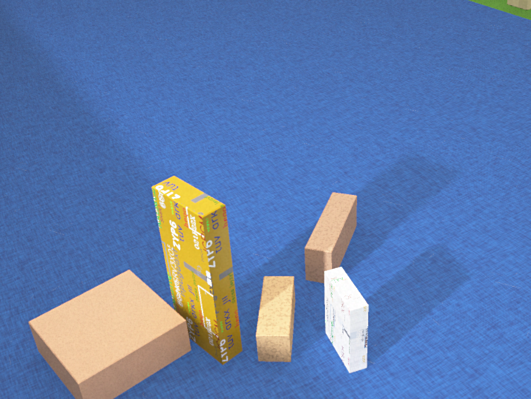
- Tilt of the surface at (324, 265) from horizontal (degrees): 90
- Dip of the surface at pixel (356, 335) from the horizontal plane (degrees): 90
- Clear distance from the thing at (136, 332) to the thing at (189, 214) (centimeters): 0.7
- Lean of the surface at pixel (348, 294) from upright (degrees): 90
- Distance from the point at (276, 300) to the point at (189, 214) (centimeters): 14.3
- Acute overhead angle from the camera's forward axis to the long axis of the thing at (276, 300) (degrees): 7
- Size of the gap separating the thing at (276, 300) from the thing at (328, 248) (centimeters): 3.4
